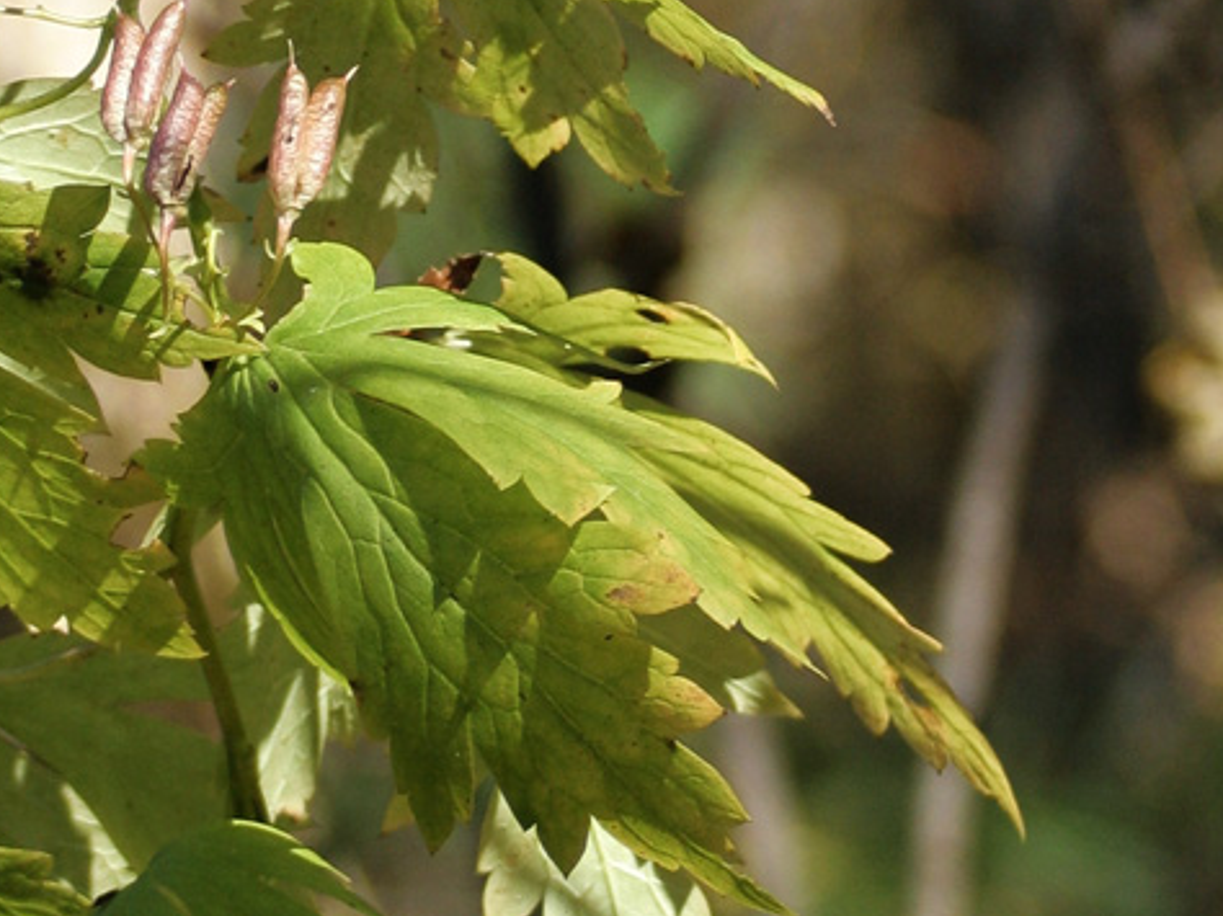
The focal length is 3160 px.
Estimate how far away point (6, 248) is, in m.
0.26
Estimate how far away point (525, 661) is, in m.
0.25
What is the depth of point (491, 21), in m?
0.28
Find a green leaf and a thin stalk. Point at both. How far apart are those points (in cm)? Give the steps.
Green leaf: at (532, 563), depth ≈ 24.7 cm
Thin stalk: at (218, 682), depth ≈ 27.1 cm
Gap across the image ≈ 2.8 cm
Depth gap = 27.1 − 24.7 = 2.4 cm
Total distance = √(gap across the image² + depth gap²) = √(2.8² + 2.4²) = 3.7 cm
